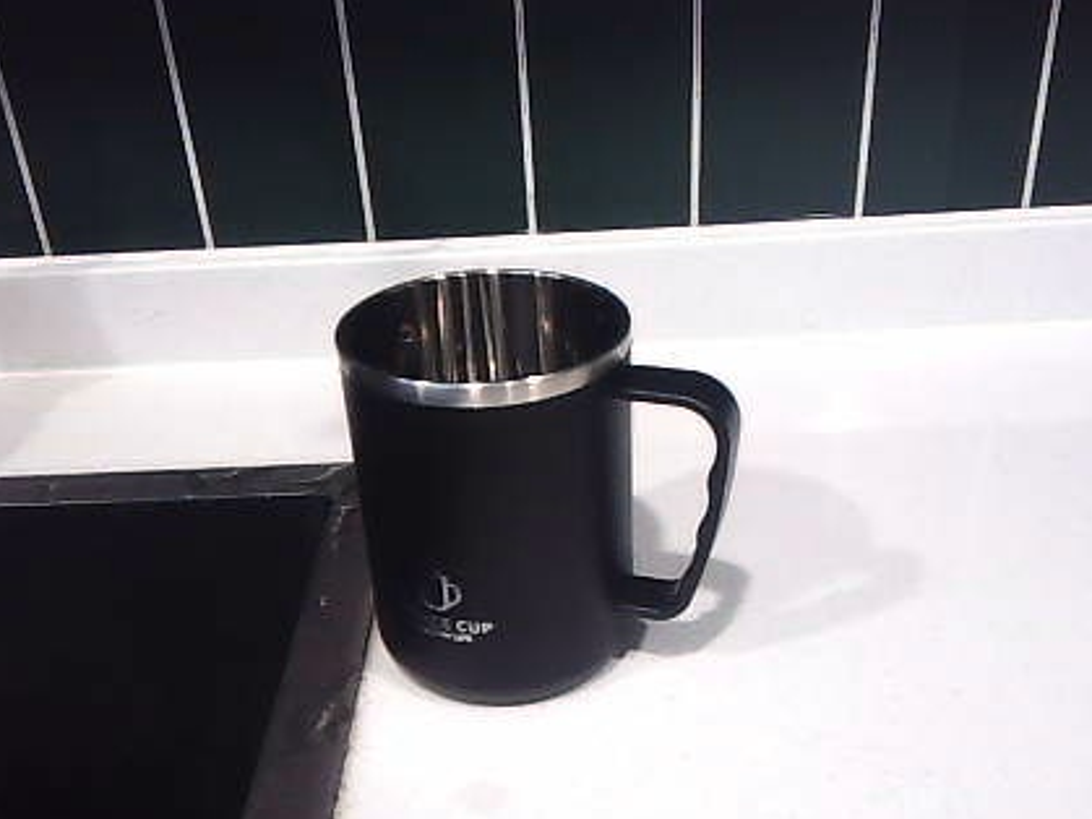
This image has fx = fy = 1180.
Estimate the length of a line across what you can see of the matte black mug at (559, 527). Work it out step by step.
Actual size ≈ 12.6 cm
Opposite edges: (522, 273), (582, 678)
Apparent size = sqrt((582 - 522)^2 + (678 - 273)^2) = 409 px
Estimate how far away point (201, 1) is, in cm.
51.2
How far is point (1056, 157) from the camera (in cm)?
55.0
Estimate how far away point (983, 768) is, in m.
0.329
